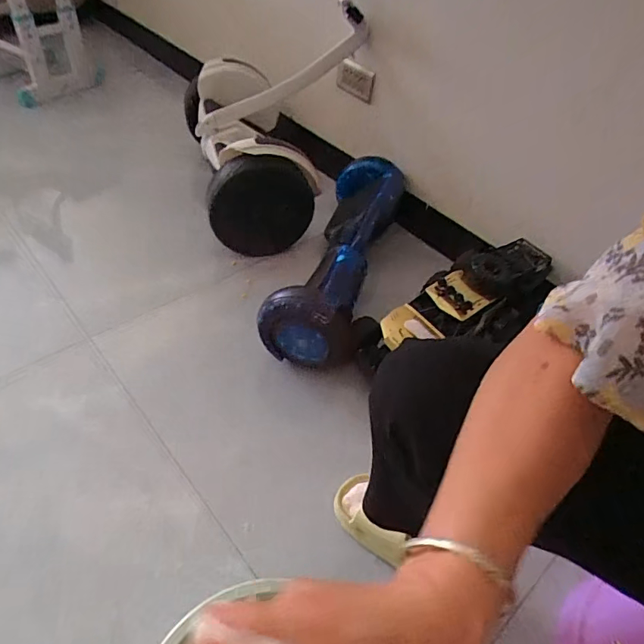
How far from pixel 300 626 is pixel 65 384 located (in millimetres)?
754

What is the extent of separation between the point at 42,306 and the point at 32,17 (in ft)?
3.55

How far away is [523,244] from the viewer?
3.176ft

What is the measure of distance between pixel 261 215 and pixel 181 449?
584mm

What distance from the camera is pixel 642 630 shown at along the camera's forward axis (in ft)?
1.79

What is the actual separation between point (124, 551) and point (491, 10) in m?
0.89

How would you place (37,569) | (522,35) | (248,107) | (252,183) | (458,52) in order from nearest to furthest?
(37,569) < (522,35) < (458,52) < (252,183) < (248,107)

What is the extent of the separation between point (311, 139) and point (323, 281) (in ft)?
2.45

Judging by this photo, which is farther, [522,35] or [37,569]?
[522,35]

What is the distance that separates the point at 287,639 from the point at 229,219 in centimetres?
99.9

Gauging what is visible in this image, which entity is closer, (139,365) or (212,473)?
(212,473)

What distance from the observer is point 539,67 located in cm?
77.8

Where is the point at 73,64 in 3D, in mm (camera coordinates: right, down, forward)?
(-949, -983, 1805)

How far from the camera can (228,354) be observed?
3.066ft

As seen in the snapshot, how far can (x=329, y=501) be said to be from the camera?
748 mm

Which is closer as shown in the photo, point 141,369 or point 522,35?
point 522,35

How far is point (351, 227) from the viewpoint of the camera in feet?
3.53

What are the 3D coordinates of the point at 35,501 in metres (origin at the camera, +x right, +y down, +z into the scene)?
(-0.412, 0.258, 0.682)

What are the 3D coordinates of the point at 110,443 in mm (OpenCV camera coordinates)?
(-340, 195, 760)

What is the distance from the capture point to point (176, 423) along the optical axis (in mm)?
801

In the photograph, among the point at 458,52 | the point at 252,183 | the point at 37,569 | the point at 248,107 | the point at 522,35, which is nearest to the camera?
the point at 37,569

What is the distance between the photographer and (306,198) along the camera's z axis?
113.1 centimetres

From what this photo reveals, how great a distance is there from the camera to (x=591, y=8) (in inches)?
27.48
